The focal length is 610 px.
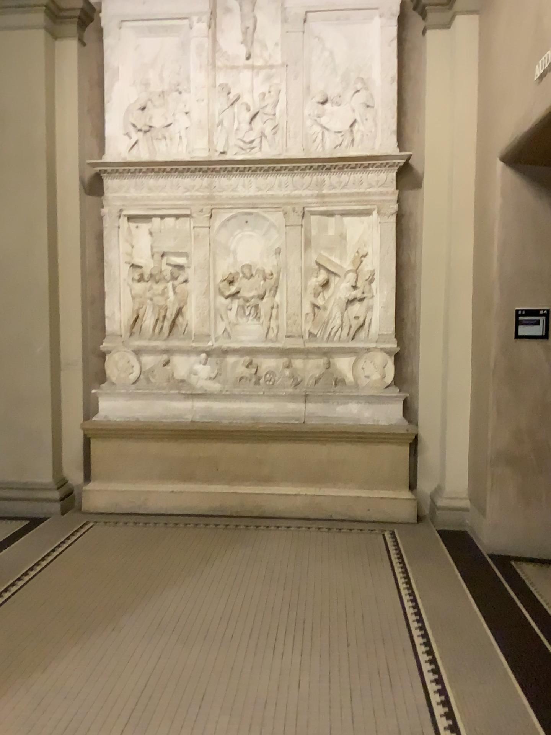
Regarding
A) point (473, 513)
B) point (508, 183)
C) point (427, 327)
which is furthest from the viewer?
point (427, 327)

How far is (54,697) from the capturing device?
2.57 metres

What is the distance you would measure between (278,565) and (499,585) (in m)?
1.37

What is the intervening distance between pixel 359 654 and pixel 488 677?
580 millimetres

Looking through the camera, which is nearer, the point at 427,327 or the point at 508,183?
the point at 508,183

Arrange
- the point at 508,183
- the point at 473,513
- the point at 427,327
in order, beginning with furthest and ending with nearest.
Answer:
the point at 427,327 > the point at 473,513 > the point at 508,183

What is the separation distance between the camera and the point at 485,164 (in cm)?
434

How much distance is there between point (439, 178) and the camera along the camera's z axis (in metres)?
4.98

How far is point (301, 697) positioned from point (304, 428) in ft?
8.36

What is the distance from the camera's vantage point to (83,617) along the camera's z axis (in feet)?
10.7

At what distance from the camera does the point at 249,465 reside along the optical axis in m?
4.98

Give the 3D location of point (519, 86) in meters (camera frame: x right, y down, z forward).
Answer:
(1.40, -1.61, 3.52)

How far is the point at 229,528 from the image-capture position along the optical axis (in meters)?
4.72

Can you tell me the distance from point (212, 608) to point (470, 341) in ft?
8.76

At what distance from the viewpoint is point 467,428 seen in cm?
474

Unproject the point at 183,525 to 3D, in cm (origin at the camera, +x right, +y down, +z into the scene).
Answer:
(-72, 124, 475)

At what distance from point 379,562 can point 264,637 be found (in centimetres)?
122

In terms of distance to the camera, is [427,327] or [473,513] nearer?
[473,513]

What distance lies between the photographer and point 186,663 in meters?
2.83

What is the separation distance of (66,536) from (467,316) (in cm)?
342

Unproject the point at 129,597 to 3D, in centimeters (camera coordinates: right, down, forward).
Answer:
(-85, 133, 350)

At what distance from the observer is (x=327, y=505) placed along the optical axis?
4.89 meters
